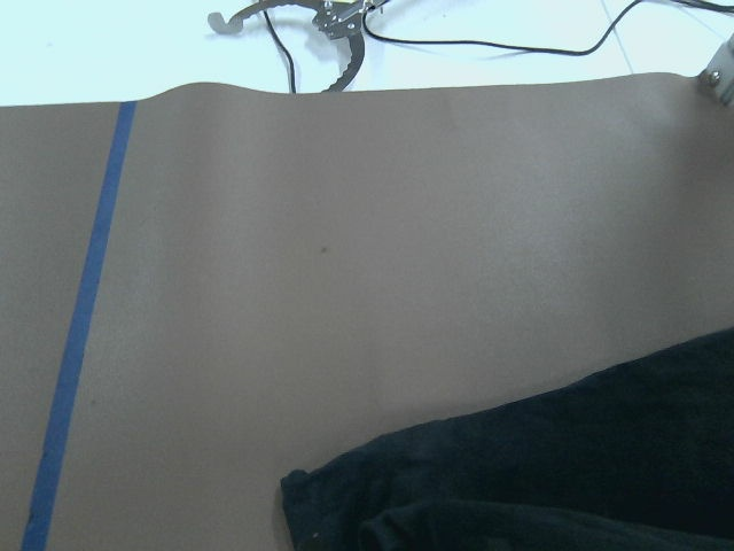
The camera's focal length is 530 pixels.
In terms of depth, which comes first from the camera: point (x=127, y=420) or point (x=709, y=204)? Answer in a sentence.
In this photo, of point (x=127, y=420) and point (x=709, y=204), the one closer to the camera is point (x=127, y=420).
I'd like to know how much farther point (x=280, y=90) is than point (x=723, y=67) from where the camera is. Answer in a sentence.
The depth gap between point (x=723, y=67) and the farther point (x=280, y=90) is 6.8 inches.
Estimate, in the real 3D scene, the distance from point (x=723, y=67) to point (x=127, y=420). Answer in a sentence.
The distance of point (x=723, y=67) from point (x=127, y=420) is about 15.1 inches.
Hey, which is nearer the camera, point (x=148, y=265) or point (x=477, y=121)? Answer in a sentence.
Looking at point (x=148, y=265) and point (x=477, y=121), the camera sits closer to point (x=148, y=265).
